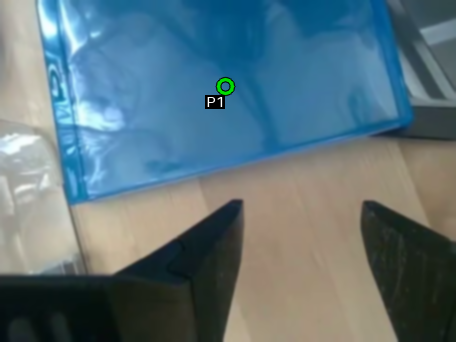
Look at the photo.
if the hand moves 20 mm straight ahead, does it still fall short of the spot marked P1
Yep.

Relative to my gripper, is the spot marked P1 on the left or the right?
Left.

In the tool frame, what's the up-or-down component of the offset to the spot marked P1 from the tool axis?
Up: 42 mm.

